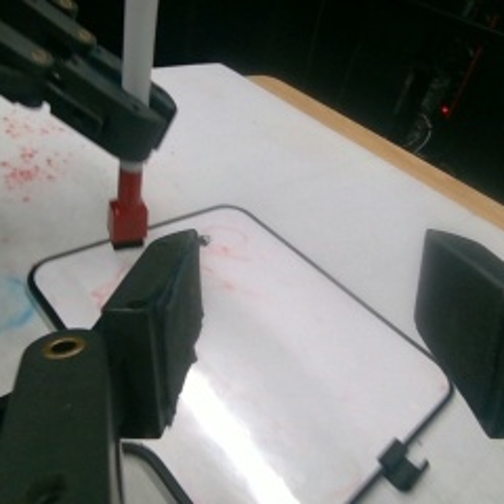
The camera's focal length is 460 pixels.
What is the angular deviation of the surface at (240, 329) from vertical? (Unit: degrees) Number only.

90

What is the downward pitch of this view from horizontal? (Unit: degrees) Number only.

38

